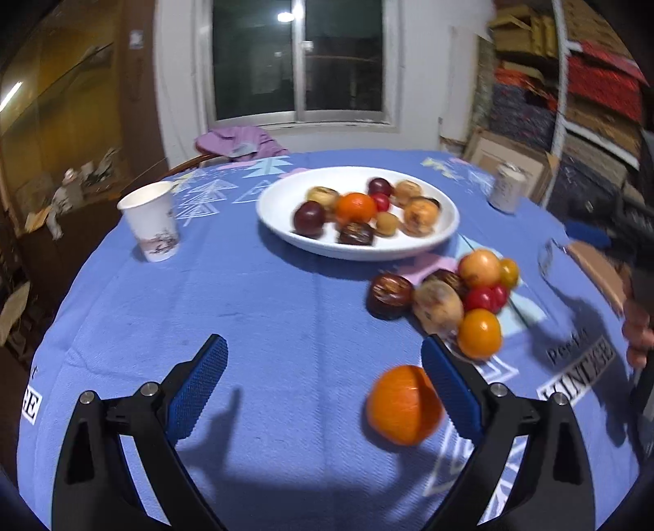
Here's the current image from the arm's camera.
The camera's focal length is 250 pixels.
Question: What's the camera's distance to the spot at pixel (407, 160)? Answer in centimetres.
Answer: 56.9

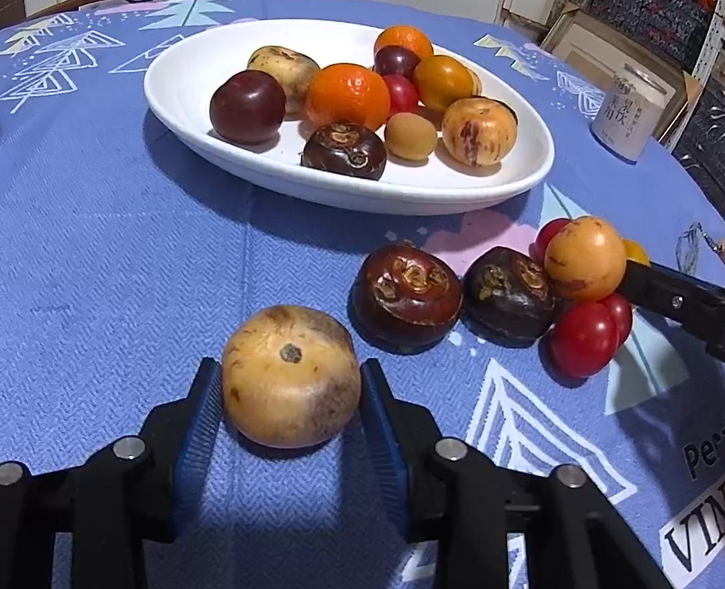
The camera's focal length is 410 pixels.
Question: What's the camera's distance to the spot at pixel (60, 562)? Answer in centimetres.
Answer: 7.9

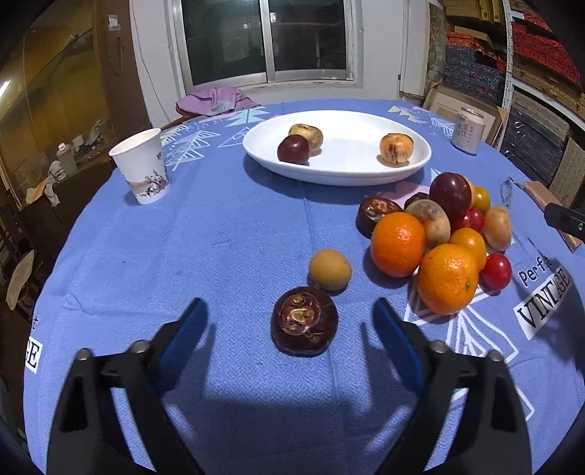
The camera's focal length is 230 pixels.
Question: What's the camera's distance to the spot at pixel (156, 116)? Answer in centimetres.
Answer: 107.3

